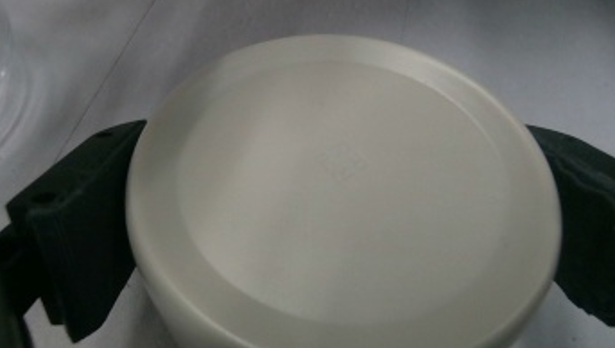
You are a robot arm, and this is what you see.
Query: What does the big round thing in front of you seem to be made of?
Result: Probably smooth, hard plastic
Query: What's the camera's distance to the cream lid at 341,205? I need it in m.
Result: 0.07
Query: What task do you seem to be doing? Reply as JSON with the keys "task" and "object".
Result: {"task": "gripping or handling an object", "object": "round cream item, possibly an upside-down bowl or a lid"}
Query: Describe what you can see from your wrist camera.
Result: A round, cream-coloured object with a smooth, flat top and a faint mark near its middle fills most of the view, with a dark green gripper jaw on either side of it. Behind it is a pale grey surface, and part of something clear shows at the left edge. The picture is dim and slightly blurry.
